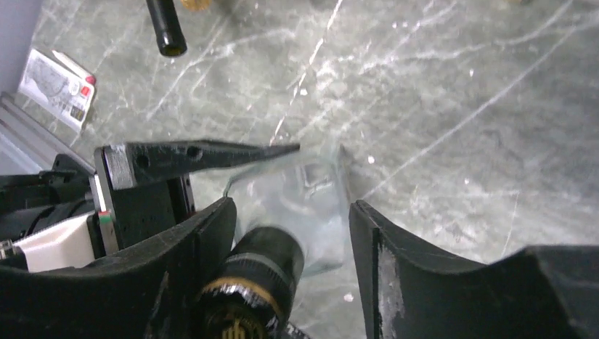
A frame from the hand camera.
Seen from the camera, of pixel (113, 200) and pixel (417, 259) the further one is pixel (113, 200).
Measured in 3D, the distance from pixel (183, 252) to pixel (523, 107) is 0.328 meters.
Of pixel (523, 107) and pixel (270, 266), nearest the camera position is pixel (270, 266).
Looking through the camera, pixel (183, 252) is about 0.090 meters away.
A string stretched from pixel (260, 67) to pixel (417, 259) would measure 0.360 meters.
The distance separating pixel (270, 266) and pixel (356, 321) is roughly 0.294 meters.
